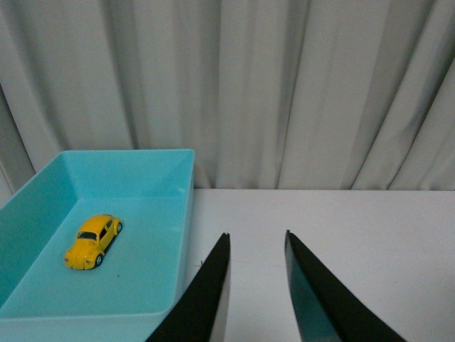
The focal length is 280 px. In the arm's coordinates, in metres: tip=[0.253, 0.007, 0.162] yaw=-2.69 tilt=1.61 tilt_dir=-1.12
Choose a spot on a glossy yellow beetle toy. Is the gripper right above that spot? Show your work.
Glossy yellow beetle toy: pixel (93, 241)
Where the gripper would land: below the image
Error right in the image ≈ -0.196 m
Error up in the image ≈ 0.236 m
Image right, in the arm's axes = (cos(yaw), sin(yaw)) = (cos(-2.69), sin(-2.69)) = (-0.900, -0.436)
Image up, in the arm's axes = (-sin(yaw), cos(yaw)) = (0.436, -0.900)
Move = error right * image right + error up * image up = -0.196 * (-0.900, -0.436) + 0.236 * (0.436, -0.900) = (0.279, -0.127) m
New position = tip + move = (0.253, 0.007) + (0.279, -0.127) = (0.532, -0.120) m
Length of the move = sqrt(0.279^2 + (-0.127)^2) = 0.307 m
Lined up (within 0.02 m)? 0.307 >= 0.02, so no
